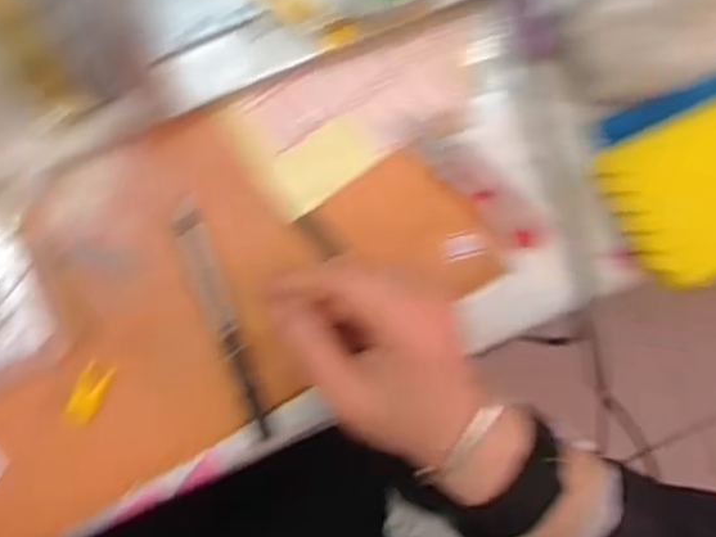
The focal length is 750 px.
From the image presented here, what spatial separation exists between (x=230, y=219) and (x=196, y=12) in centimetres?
12.1

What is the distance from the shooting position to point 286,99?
1.378ft

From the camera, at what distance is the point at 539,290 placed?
431 mm

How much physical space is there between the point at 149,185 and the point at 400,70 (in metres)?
0.158

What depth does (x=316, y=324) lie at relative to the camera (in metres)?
0.359

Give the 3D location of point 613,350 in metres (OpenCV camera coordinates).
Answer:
(0.343, 0.107, 1.089)

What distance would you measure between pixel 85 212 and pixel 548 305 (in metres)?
0.257

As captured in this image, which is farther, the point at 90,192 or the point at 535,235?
the point at 535,235

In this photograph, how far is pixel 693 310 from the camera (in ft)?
3.702

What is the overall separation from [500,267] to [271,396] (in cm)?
14.5

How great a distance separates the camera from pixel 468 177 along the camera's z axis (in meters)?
0.434

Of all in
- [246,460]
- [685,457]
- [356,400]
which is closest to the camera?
[356,400]

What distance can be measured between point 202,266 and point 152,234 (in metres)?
0.033

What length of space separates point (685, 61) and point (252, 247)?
0.260 meters

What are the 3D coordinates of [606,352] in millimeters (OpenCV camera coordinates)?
(333, 111, 1090)

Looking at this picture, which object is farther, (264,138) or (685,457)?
(685,457)

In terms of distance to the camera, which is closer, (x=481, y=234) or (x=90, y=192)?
(x=90, y=192)

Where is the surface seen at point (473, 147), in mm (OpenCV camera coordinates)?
(65, -70, 433)

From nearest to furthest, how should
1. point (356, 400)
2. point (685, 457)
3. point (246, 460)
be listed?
point (356, 400) → point (246, 460) → point (685, 457)

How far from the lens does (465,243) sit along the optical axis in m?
0.424

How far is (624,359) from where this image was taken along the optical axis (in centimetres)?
109.0

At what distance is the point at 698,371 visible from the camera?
1126mm

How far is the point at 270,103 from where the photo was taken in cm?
41.8
